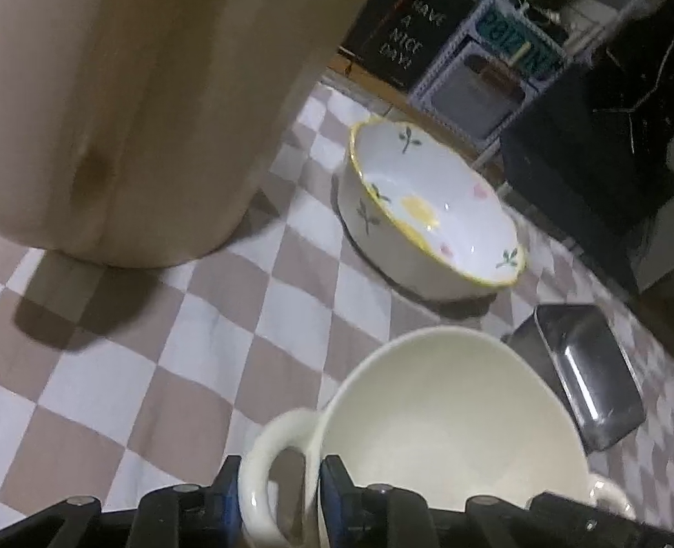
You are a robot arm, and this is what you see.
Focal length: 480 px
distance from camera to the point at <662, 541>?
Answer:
152 mm
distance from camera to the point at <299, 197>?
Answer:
303 mm
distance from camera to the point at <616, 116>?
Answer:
1614 mm
